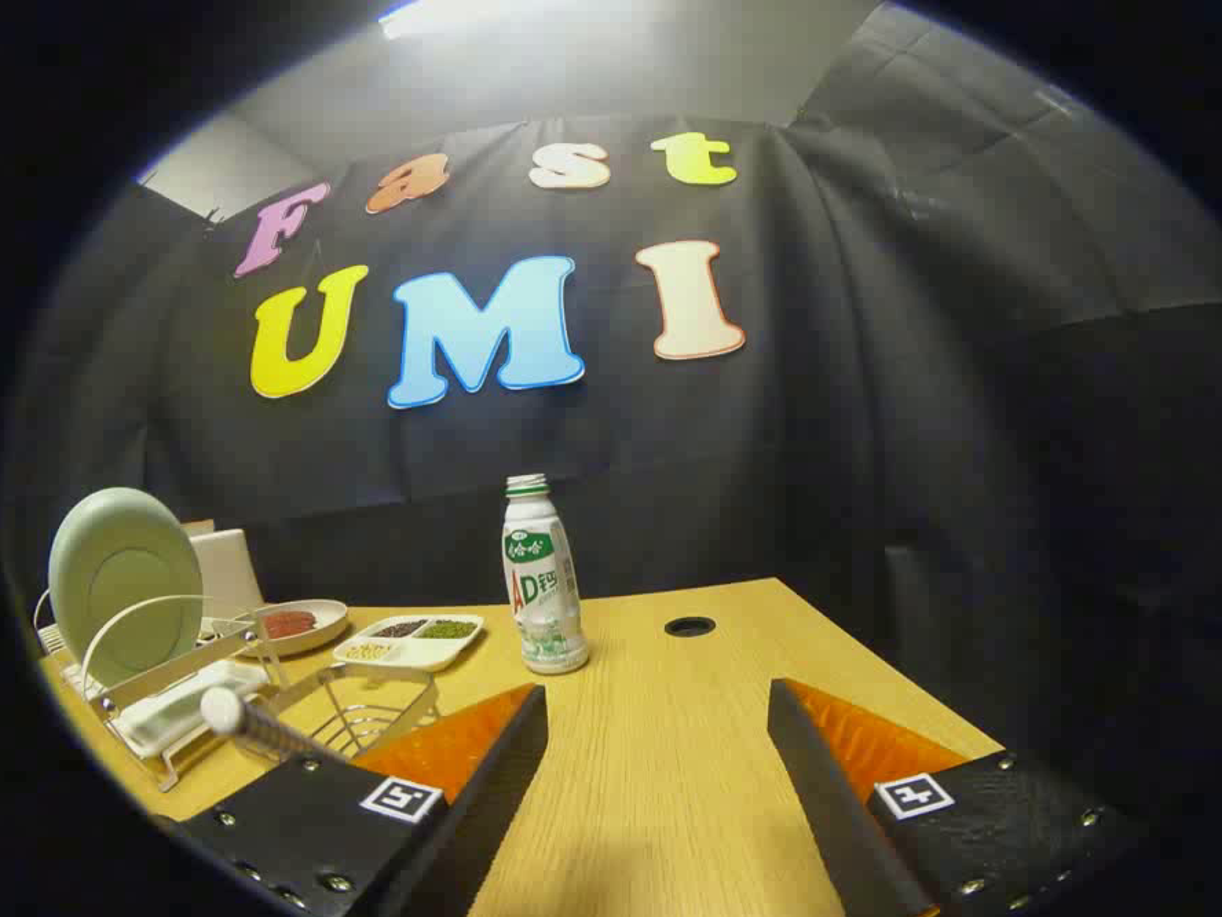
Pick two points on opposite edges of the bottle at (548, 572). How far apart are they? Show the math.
Physical size ~ 6.0 cm
Opposite edges: (505, 581), (574, 567)
Size in the image = sqrt((574 - 505)**2 + (581 - 567)**2) = 70 px
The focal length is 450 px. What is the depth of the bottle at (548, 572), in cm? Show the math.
Depth = focal length * physical size / size in the image = 450 * 6.0 / 70 = 38.6 cm
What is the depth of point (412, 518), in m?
0.668
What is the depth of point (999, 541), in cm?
49.5
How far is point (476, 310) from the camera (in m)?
0.685
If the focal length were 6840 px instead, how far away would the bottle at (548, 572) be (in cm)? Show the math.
Depth = focal length * physical size / size in the image = 6840 * 6.0 / 70 = 586.3 cm
